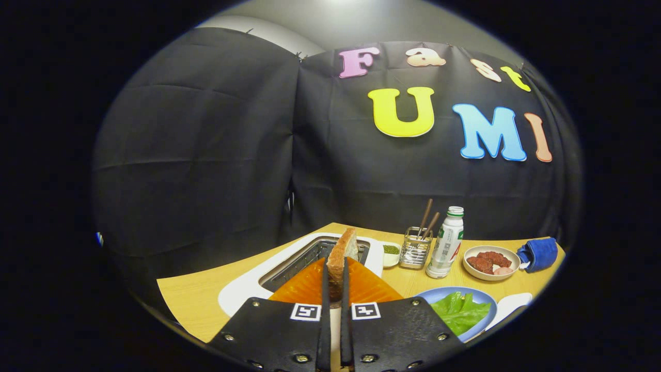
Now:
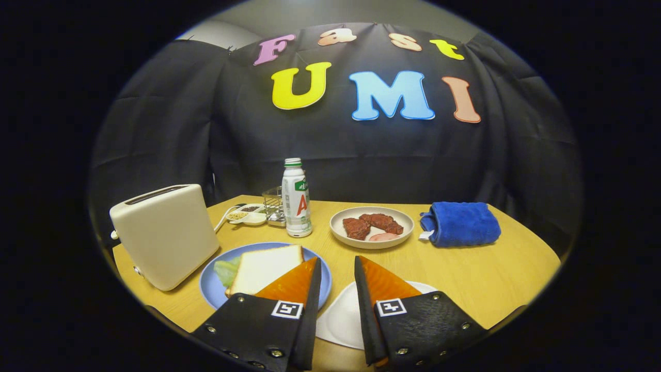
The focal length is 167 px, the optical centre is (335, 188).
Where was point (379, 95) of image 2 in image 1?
[483, 133]
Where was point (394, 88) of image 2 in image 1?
[495, 126]
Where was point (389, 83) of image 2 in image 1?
[490, 120]
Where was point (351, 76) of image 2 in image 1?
[454, 107]
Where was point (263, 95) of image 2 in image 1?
[361, 115]
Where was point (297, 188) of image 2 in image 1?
[459, 237]
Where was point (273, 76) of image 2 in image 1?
[371, 95]
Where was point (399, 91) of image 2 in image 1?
[499, 129]
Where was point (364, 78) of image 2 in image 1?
[467, 112]
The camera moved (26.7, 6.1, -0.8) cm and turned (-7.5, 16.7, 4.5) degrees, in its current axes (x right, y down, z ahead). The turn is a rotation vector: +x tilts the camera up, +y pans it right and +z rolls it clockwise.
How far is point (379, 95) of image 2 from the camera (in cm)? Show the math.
In image 1: (483, 133)
Lens distortion: too large to triangulate
Depth by eye ≈ 56.8 cm
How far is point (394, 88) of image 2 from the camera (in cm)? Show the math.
In image 1: (495, 126)
Lens distortion: too large to triangulate
Depth by eye ≈ 54.1 cm
